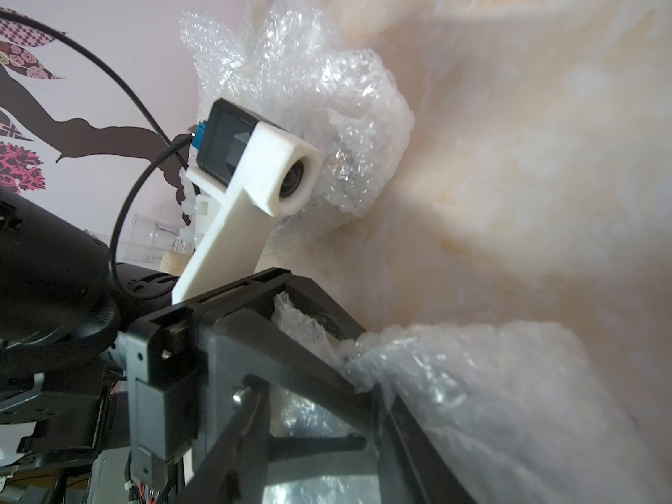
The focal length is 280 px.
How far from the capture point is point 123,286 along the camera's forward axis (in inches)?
5.84

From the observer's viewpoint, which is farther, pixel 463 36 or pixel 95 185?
pixel 95 185

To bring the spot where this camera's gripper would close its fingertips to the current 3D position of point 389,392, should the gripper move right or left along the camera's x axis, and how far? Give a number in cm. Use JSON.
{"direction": "right", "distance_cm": 2.0}

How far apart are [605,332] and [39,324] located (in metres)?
0.227

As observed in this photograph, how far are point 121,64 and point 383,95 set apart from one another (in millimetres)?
532

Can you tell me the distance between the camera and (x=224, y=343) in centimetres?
10.1

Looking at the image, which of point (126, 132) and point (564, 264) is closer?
point (564, 264)

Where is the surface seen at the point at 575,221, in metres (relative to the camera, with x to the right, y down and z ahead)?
(0.094, -0.011, 0.116)

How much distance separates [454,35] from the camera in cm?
17.9

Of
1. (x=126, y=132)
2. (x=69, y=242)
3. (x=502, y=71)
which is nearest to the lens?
(x=69, y=242)

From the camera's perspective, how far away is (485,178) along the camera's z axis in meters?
0.144

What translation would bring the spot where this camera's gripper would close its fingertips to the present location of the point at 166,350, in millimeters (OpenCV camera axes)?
(-60, -14, 8)

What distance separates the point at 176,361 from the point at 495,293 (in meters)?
0.137

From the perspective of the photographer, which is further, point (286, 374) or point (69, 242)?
point (69, 242)

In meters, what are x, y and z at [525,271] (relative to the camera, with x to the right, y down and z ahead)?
(0.080, 0.007, 0.124)

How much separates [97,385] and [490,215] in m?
0.253

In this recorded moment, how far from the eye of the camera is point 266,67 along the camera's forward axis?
0.162 metres

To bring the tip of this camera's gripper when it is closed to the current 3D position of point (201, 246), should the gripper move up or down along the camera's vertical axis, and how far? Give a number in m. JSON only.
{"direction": "up", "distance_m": 0.051}

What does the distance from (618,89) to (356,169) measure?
0.348 feet

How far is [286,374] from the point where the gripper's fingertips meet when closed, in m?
0.016

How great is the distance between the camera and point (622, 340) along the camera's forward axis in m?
0.101

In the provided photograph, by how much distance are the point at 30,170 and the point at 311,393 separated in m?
0.615

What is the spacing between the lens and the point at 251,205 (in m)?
0.118

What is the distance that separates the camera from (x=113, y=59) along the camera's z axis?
426mm

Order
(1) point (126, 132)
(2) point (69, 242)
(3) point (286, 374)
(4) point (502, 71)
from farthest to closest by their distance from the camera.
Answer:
1. (1) point (126, 132)
2. (4) point (502, 71)
3. (2) point (69, 242)
4. (3) point (286, 374)

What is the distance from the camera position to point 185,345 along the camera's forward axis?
109mm

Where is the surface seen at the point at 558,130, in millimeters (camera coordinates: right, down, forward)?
(96, -49, 126)
